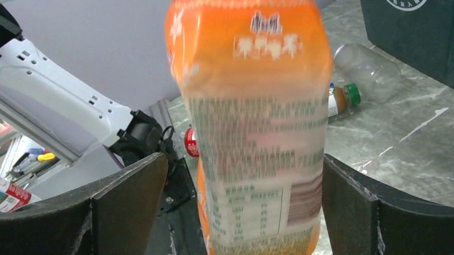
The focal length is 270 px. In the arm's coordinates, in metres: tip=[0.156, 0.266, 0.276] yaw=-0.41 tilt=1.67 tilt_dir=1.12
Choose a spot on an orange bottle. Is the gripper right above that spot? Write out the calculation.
Orange bottle: pixel (249, 51)
Spot straight below the gripper: below the picture
Error right in the picture ≈ 0.033 m
Error up in the picture ≈ -0.021 m (as if seen from straight overhead; perspective puts the point's pixel above the landing spot)
Picture right, in the arm's axes = (cos(yaw), sin(yaw)) = (cos(-0.41), sin(-0.41)) = (0.917, -0.399)
Picture up, in the arm's axes = (-sin(yaw), cos(yaw)) = (0.399, 0.917)
Move = error right × picture right + error up × picture up = 0.033 × (0.917, -0.399) + (-0.021) × (0.399, 0.917) = (0.022, -0.032) m
New position = tip + move = (0.156, 0.266) + (0.022, -0.032) = (0.178, 0.234) m
Distance to move = √(0.022² + (-0.032)²) = 0.039 m
Lined up (within 0.02 m)? 0.039 ≥ 0.02, so no
